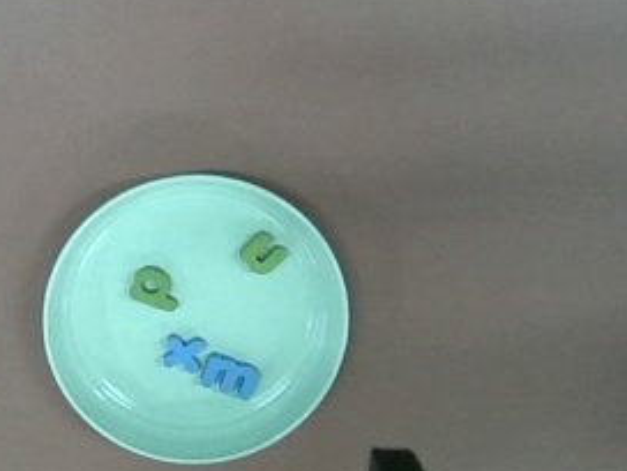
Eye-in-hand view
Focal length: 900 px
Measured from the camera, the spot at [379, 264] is 625 mm away.
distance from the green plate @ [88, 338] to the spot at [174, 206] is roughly 108 mm
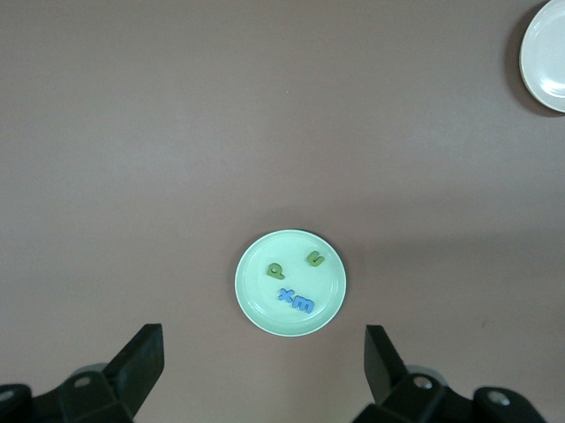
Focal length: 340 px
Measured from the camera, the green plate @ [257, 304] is 640 mm away.
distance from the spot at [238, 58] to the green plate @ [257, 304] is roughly 443 mm
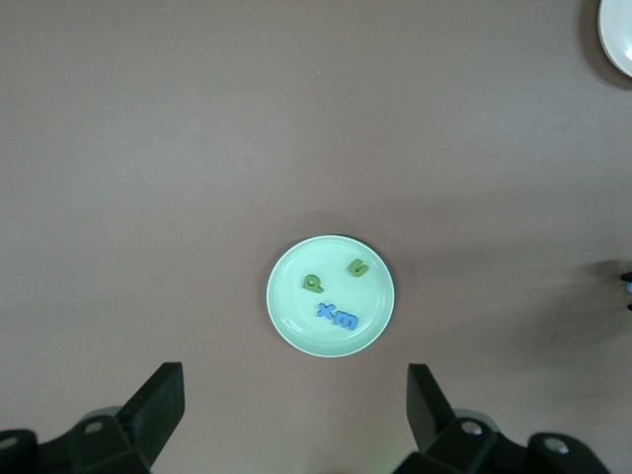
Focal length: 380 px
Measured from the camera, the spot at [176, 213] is 605 mm away.
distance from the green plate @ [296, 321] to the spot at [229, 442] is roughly 263 mm
